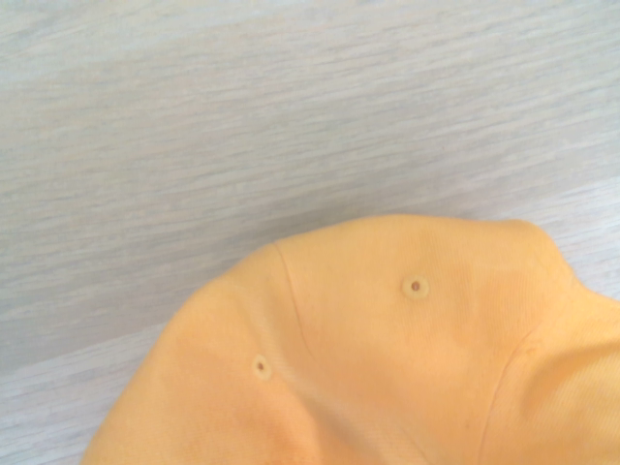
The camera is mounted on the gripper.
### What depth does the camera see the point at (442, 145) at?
~217 millimetres.

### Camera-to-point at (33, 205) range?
~211 millimetres.

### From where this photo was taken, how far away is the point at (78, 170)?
~212 millimetres.

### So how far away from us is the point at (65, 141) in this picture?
~211 millimetres.

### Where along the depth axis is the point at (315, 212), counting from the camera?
~215 millimetres.

